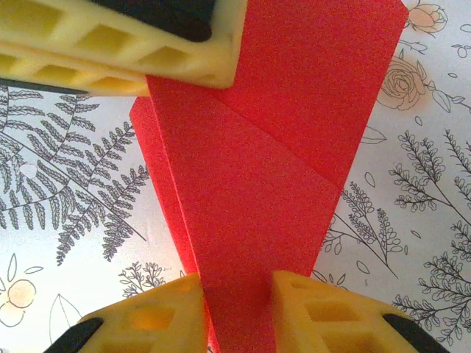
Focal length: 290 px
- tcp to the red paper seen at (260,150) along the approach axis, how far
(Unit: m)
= 0.013
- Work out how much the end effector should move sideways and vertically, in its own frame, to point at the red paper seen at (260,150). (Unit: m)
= 0.006 to the right and 0.042 up
